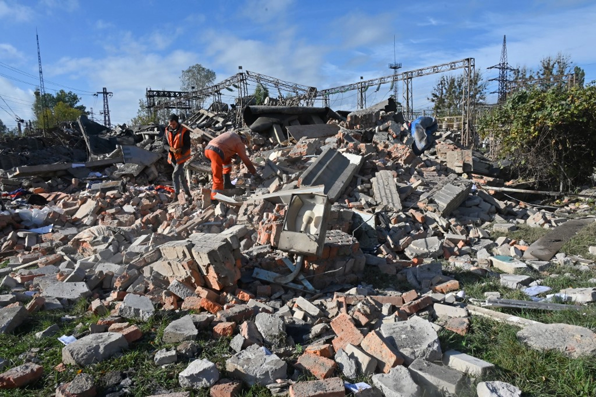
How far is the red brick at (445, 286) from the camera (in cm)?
462.9
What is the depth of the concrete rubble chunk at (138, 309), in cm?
388.7
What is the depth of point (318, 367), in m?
3.00
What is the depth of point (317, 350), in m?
3.21
